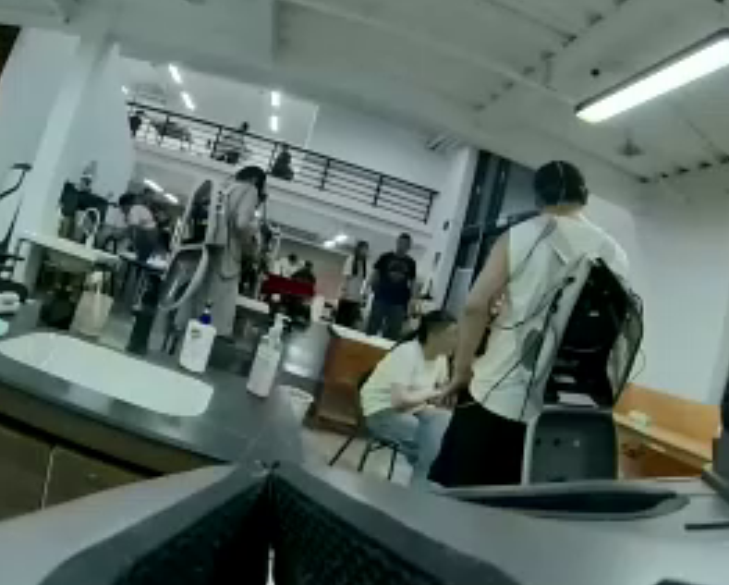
The z-distance from the camera to pixel (522, 59) is 2.68 m.
The distance from pixel (115, 456) to pixel (505, 23) is 2.94 m.
From the viewpoint of this photo, pixel (51, 151) is 2.64 m away.
Pixel (115, 456) sits 0.54 m from the camera.
Looking at pixel (505, 23) and pixel (278, 29), the camera sits closer to pixel (505, 23).
